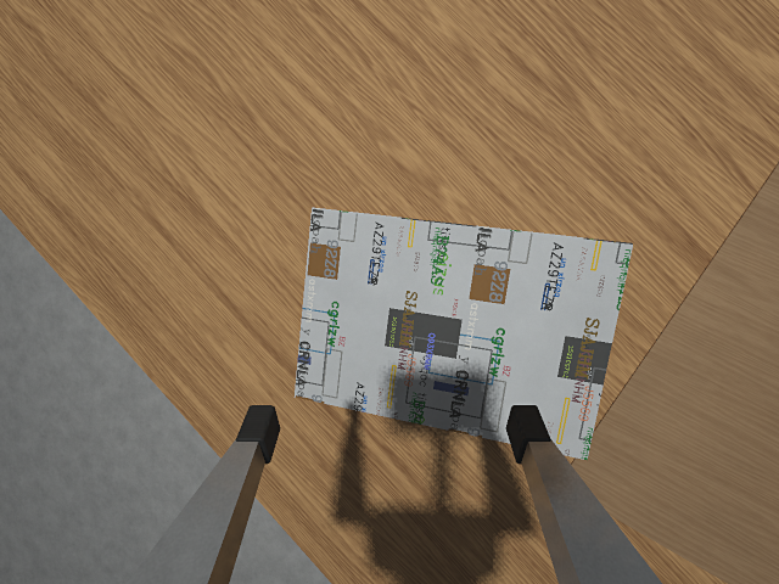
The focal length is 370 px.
Laterally, the book lies away from the gripper tips by 51mm right.
With the gripper as reference, the spot at (220, 388) sits to the left.
Straight-line range from the fingertips to the spot at (777, 433): 294mm.
The side offset from the fingertips to the spot at (735, 181) works out to 227mm right.
The remaining forward travel before the fingers are even with the book is 131mm.
